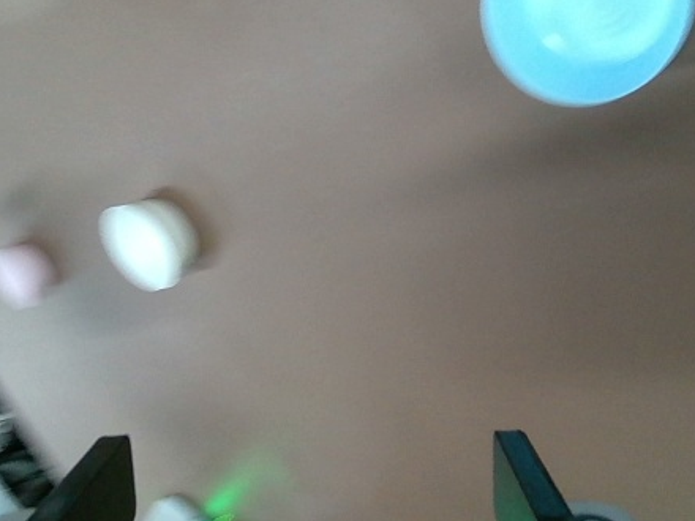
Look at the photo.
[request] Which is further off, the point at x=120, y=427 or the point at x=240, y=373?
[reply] point at x=120, y=427
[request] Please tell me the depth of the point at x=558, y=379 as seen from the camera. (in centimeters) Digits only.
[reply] 54.8
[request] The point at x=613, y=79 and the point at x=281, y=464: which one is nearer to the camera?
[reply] point at x=613, y=79
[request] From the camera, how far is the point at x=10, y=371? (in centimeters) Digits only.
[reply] 147.3
